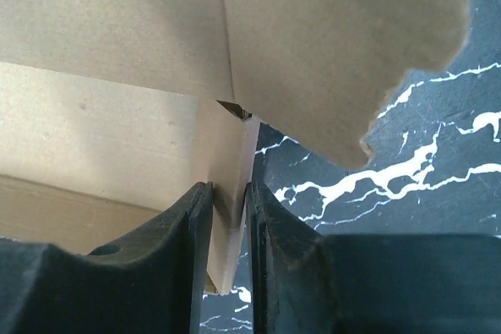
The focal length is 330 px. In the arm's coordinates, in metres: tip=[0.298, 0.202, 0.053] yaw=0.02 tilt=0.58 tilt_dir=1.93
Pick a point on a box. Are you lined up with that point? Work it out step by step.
Box: at (111, 46)
Going straight down, the gripper lands at: (227, 187)
Offset right in the picture ≈ -0.033 m
Offset up in the picture ≈ 0.061 m
Picture right, in the arm's axes = (cos(yaw), sin(yaw)) = (cos(0.02), sin(0.02)) = (1.000, 0.020)
Picture up, in the arm's axes = (-sin(yaw), cos(yaw)) = (-0.020, 1.000)
Move = offset right · picture right + offset up · picture up = -0.033 · (1.000, 0.020) + 0.061 · (-0.020, 1.000) = (-0.034, 0.060) m
Goal = tip + move = (0.298, 0.202) + (-0.034, 0.060) = (0.264, 0.262) m
Distance to move = √((-0.034)² + 0.060²) = 0.069 m
Lined up (within 0.02 m)? 0.069 ≥ 0.02, so no
